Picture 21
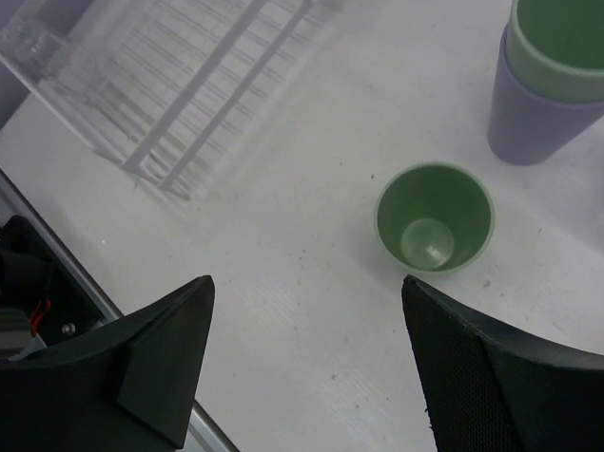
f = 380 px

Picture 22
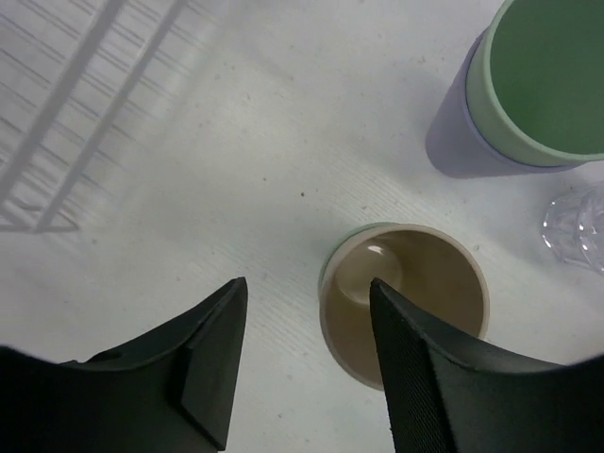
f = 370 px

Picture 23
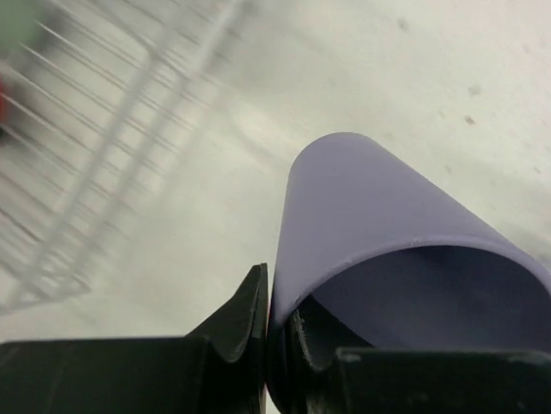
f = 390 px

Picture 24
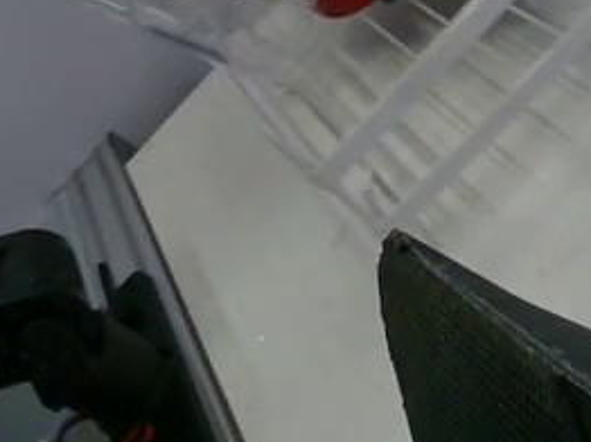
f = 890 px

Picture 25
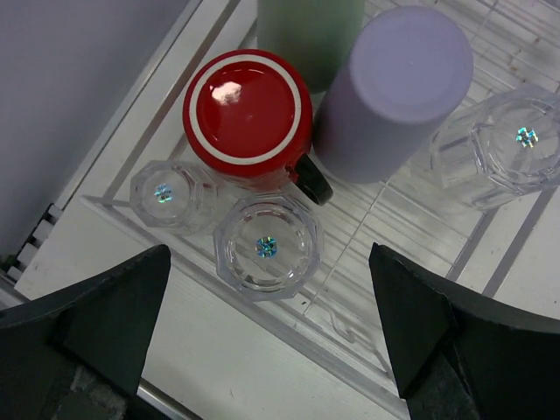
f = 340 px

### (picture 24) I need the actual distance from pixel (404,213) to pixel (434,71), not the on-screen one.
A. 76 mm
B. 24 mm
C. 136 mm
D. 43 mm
A. 76 mm

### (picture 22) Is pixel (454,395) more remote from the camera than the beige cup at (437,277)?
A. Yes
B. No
B. No

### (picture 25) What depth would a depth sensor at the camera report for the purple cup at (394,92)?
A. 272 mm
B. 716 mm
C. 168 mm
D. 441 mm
C. 168 mm

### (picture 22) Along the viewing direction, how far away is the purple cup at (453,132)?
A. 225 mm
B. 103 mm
A. 225 mm

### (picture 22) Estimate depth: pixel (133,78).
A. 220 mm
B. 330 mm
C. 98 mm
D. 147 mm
B. 330 mm

